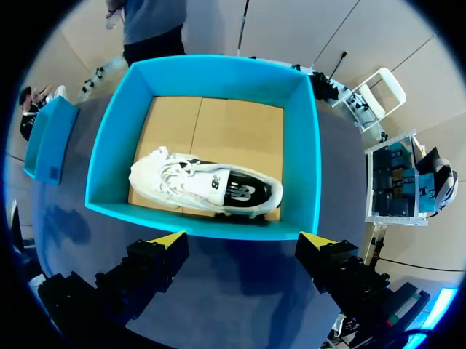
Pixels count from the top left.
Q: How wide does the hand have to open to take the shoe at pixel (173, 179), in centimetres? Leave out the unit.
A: 7.0
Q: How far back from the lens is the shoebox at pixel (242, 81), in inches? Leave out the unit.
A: 11.1
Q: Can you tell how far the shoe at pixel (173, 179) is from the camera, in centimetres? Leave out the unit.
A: 22.5
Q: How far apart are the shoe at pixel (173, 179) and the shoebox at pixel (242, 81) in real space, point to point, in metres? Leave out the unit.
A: 0.243
